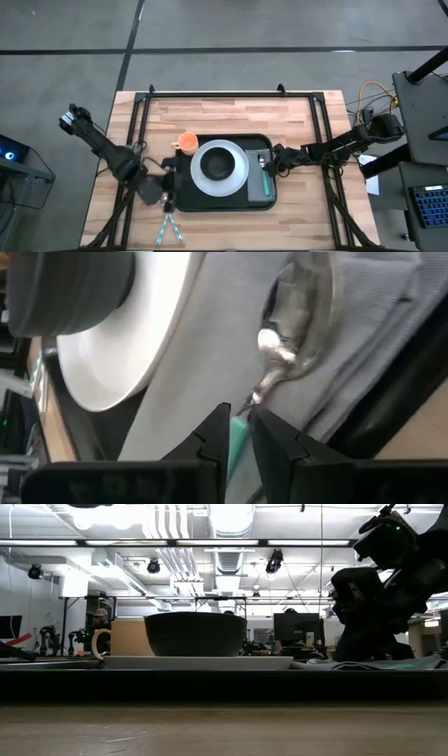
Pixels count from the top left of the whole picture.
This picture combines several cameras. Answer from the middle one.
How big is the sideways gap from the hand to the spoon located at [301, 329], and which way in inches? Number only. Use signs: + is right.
1

